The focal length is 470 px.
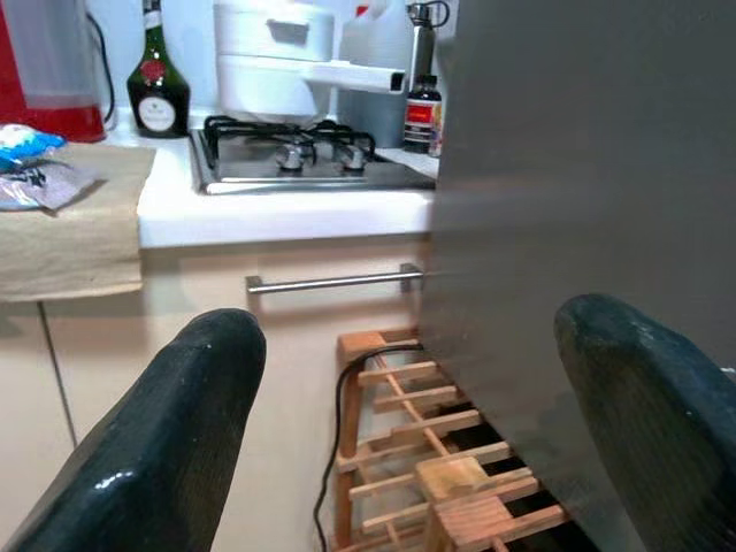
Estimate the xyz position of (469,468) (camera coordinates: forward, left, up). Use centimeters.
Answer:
(37.2, -7.9, -15.2)

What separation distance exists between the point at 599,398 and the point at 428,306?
43.3 cm

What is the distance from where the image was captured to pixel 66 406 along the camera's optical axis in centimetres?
46.9

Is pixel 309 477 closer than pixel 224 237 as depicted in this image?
No

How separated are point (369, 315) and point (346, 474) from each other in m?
0.22

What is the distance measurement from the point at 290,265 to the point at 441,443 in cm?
23.3

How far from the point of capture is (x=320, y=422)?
1.954ft

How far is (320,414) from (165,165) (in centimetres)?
37.6

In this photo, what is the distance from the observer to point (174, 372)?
6.9cm

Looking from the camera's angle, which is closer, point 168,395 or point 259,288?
point 168,395

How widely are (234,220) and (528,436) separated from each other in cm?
32.2

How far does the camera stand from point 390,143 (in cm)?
85.7

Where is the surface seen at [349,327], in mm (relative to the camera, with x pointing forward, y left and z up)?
(553, 25, -59)

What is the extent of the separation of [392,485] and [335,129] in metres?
0.54

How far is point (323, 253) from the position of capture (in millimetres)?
502

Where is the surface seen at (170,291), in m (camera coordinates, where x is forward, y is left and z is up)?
(0.459, 0.196, -0.014)

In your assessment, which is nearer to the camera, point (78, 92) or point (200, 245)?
point (200, 245)

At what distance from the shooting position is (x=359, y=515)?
642 millimetres

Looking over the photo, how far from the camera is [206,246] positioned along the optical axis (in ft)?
1.49

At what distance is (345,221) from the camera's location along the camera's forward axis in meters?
0.48

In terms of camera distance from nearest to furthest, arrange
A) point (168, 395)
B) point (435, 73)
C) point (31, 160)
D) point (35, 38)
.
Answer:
point (168, 395), point (31, 160), point (35, 38), point (435, 73)

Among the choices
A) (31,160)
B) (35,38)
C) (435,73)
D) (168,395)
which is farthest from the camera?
(435,73)

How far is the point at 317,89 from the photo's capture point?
0.71 meters
